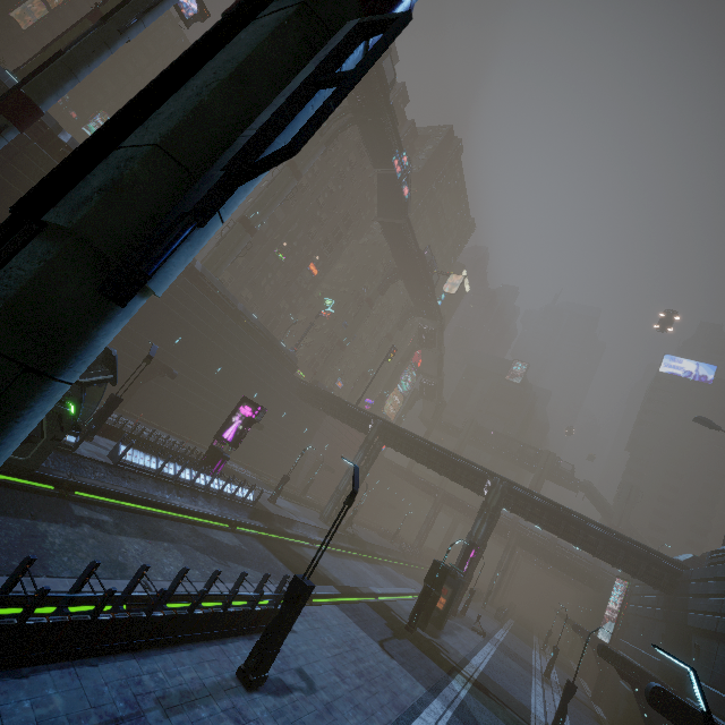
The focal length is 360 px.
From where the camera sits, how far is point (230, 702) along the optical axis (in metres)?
7.81

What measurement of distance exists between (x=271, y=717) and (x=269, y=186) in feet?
141

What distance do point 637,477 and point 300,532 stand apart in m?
82.2

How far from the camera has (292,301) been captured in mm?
54781

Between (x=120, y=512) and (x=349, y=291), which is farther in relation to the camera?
(x=349, y=291)

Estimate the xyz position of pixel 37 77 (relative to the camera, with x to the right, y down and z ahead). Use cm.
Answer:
(-1129, -991, 1261)

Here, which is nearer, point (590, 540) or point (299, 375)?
point (590, 540)

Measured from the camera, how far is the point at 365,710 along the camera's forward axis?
1049 cm

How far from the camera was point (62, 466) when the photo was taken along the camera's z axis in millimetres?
15125

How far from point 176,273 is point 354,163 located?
6094 cm

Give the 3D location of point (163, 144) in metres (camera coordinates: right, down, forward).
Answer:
(-1.53, -1.67, 2.78)

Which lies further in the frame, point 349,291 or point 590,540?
point 349,291

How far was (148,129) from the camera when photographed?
3.08 m

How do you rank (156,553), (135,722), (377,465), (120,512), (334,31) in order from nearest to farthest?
(334,31) < (135,722) < (156,553) < (120,512) < (377,465)

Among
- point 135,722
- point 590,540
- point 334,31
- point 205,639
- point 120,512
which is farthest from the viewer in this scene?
point 590,540

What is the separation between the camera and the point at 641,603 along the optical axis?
31.6 meters

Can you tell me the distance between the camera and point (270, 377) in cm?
4266

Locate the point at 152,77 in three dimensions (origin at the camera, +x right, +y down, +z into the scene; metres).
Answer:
(-42.50, -57.62, 73.31)

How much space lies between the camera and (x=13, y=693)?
18.0ft

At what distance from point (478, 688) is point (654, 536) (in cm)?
7606

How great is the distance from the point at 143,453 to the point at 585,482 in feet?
254

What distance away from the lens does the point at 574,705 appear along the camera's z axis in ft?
89.1

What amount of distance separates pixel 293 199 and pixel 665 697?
55689mm
